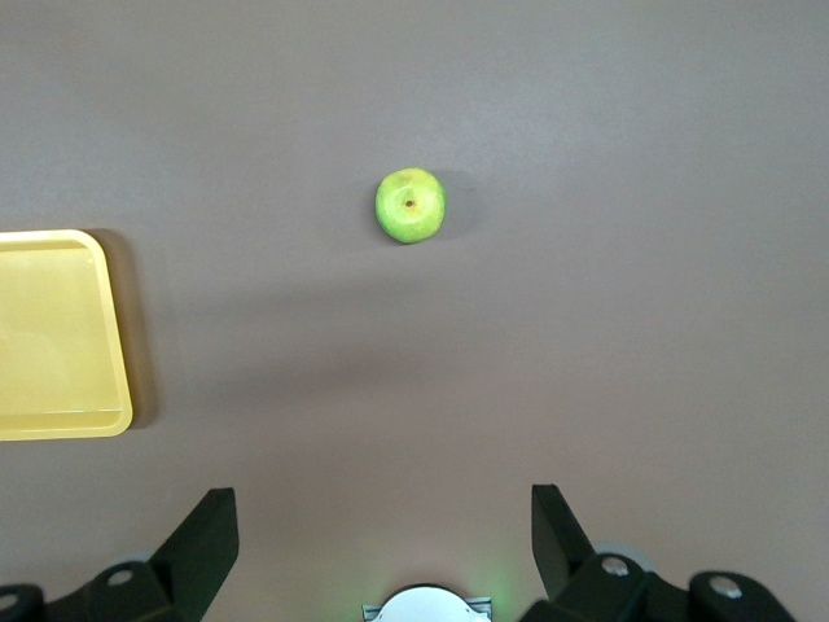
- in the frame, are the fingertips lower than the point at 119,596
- no
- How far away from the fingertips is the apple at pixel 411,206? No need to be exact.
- 16 inches
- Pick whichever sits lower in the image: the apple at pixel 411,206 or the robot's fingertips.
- the robot's fingertips
